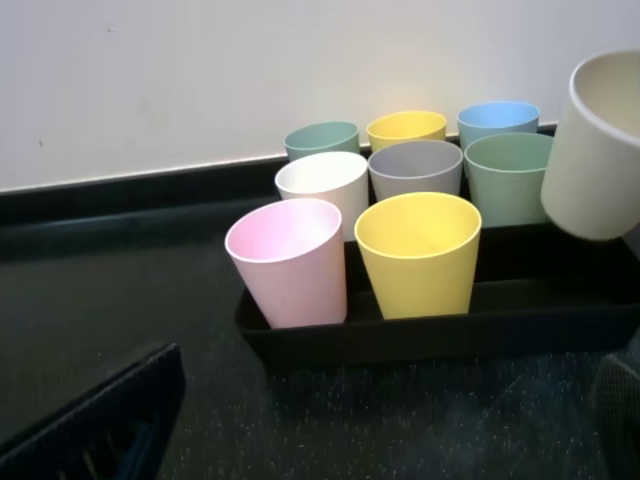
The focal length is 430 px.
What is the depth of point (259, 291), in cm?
26.6
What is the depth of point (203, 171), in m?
0.494
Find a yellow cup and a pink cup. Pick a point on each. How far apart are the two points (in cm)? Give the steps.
Yellow cup: at (418, 228), depth ≈ 29.1 cm
Pink cup: at (284, 239), depth ≈ 29.5 cm
Difference in the image plane ≈ 9.1 cm
Depth difference = 29.5 - 29.1 = 0.4 cm
Straight-line distance = sqrt(difference in the image plane^2 + depth difference^2) = sqrt(9.1^2 + 0.4^2) = 9.1 cm
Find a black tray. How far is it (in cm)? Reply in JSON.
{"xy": [563, 288], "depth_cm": 31.8}
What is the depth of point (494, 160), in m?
0.348
